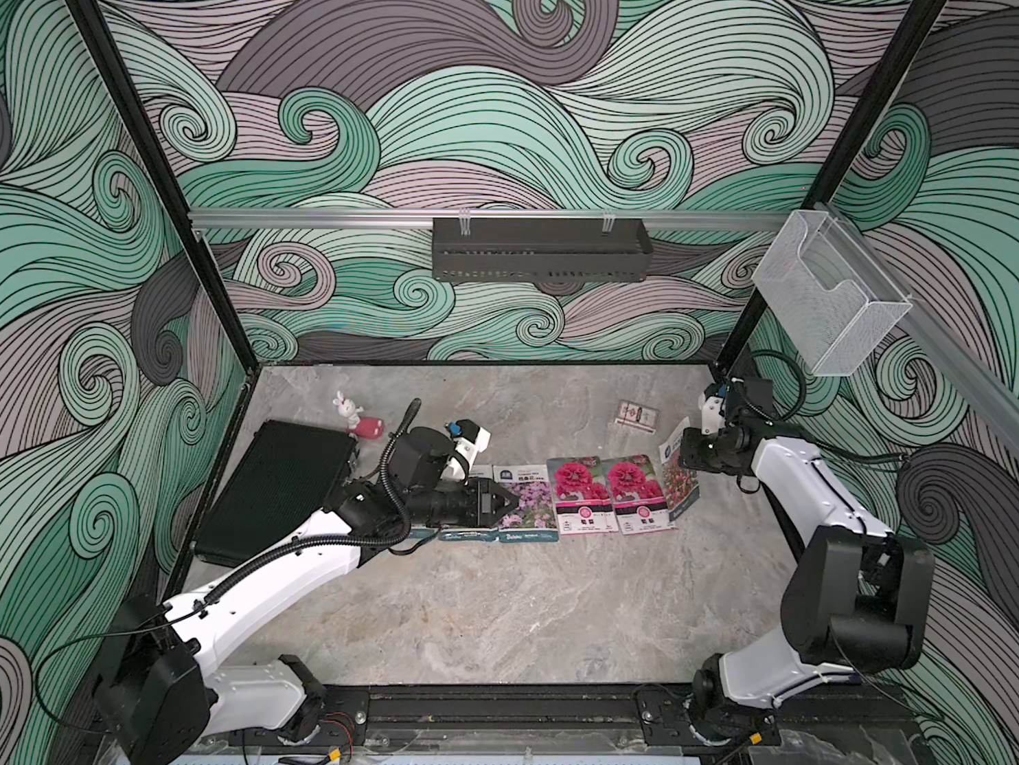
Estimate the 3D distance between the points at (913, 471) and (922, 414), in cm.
9.0
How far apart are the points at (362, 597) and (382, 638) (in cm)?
8.0
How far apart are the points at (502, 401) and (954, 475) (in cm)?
76.5
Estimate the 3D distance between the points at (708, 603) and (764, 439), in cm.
38.4
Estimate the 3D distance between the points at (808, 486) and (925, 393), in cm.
38.6
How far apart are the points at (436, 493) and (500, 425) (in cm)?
49.6
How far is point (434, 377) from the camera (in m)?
1.216
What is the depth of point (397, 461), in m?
0.590
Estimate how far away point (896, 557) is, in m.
0.469
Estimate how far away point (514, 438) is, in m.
1.097
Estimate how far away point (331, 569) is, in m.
0.519
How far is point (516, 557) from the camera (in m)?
0.917
